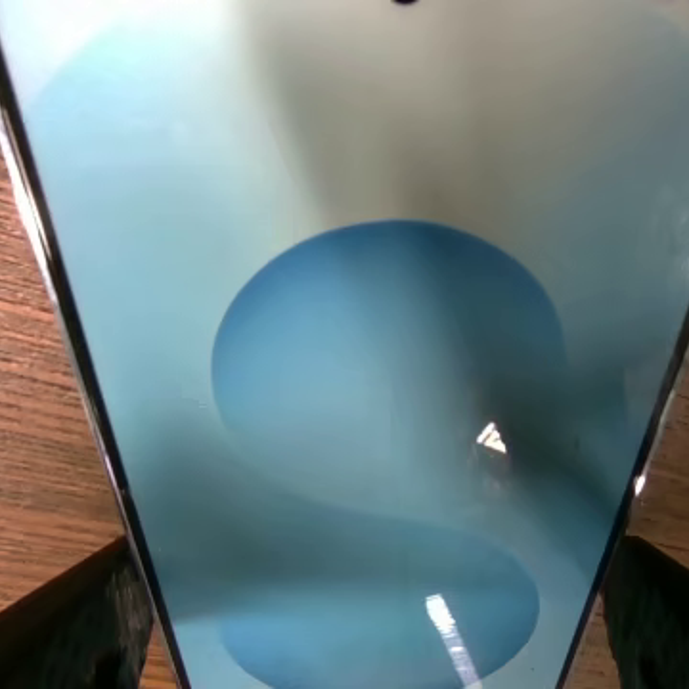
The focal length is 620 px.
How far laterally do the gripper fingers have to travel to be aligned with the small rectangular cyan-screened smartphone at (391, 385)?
Should be 0.001 metres to the right.
